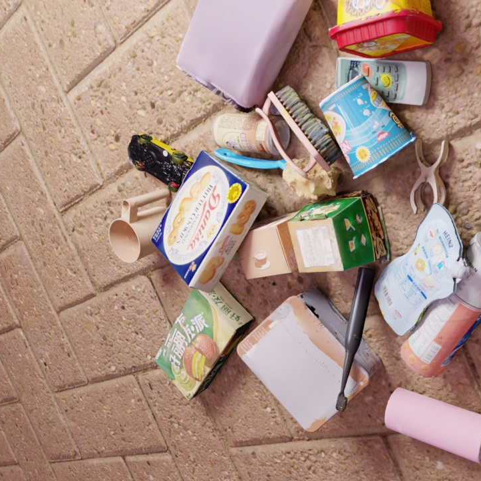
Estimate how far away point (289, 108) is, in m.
0.914
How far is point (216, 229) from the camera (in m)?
0.959
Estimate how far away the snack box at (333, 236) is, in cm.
89.4
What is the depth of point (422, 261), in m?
0.811
